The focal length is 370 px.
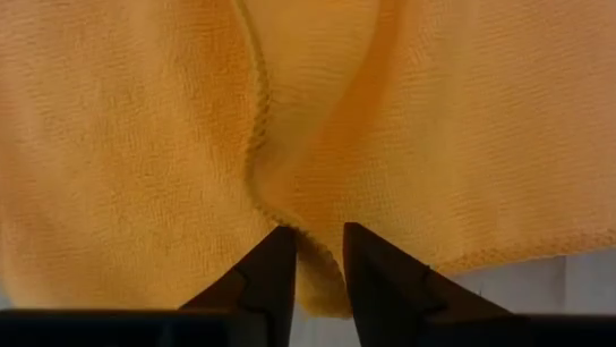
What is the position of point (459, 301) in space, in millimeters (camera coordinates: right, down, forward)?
(26, 22, 63)

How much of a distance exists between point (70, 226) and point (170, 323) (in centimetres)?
10.7

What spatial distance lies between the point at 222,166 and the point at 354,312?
60 millimetres

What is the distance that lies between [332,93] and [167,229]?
2.78 inches

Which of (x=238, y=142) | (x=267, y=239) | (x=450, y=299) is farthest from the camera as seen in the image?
(x=238, y=142)

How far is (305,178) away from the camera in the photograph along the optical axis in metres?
0.12

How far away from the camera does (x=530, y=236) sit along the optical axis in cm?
12.1

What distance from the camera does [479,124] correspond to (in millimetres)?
121

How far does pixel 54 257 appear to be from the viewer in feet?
0.39

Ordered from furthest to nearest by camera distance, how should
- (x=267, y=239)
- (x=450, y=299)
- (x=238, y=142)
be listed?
(x=238, y=142)
(x=267, y=239)
(x=450, y=299)

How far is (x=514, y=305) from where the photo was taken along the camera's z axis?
139mm

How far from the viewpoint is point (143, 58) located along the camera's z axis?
118 mm

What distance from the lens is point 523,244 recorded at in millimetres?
121

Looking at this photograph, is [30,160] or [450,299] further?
[30,160]

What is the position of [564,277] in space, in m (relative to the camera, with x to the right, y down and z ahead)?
(0.096, 0.039, 0.139)

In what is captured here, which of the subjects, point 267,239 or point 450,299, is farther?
point 267,239

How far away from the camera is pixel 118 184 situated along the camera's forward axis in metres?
0.12

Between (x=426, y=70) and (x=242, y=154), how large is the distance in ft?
0.21

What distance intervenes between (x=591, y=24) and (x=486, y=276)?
9.0 centimetres

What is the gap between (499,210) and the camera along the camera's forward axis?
12.1cm

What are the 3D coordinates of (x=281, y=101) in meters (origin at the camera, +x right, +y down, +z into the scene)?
(-0.009, -0.023, 0.116)
